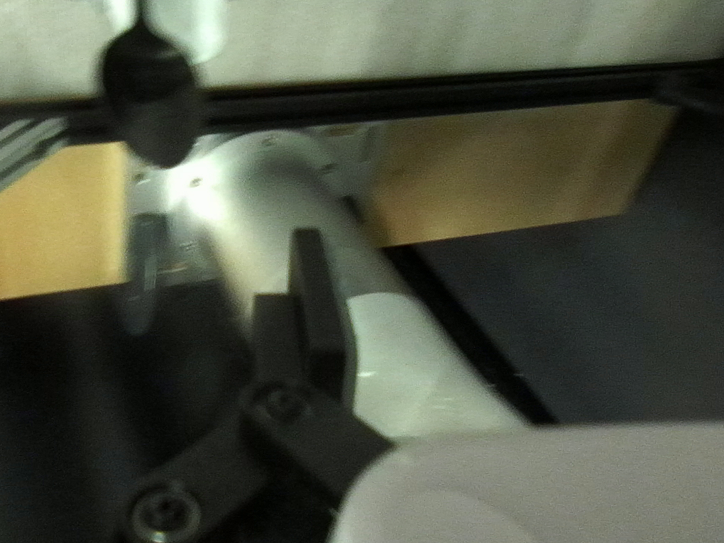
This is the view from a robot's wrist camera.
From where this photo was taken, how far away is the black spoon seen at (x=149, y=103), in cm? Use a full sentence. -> Measured from the camera, the black spoon seen at (x=149, y=103) is 26.8cm away.
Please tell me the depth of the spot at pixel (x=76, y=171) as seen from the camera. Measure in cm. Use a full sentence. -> The spot at pixel (x=76, y=171) has a depth from the camera of 46.1cm.
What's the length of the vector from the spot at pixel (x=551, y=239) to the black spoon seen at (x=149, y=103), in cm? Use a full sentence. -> The estimated distance from the black spoon seen at (x=149, y=103) to the spot at pixel (x=551, y=239) is 66.3cm.
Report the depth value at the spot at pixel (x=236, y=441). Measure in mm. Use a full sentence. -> From the lens, the spot at pixel (x=236, y=441) is about 108mm away.
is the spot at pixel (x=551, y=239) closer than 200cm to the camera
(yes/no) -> yes
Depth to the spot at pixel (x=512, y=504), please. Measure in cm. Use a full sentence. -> The distance between the lens and the spot at pixel (x=512, y=504) is 8.0cm.
